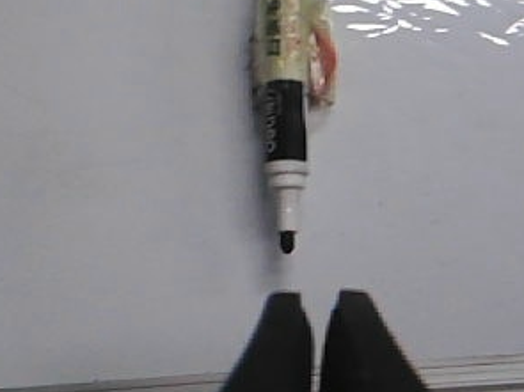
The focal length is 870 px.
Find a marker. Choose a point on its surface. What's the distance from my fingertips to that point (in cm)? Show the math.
Where the fingertips would meet: pixel (314, 355), depth: about 11.6 cm
Marker: pixel (293, 52), depth: about 29.4 cm
Forward = object depth - fingertip depth = 29.4 - 11.6 = 17.8 cm
Right of the fingertips: about -0.7 cm
Down from the fingertips: about -5.1 cm
Straight-line distance = sqrt(forward^2 + right^2 + down^2) = sqrt(17.8^2 + (-0.7)^2 + (-5.1)^2) = 18.5 cm
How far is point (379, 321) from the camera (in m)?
0.102
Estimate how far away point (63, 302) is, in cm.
28.8
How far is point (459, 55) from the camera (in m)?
0.324
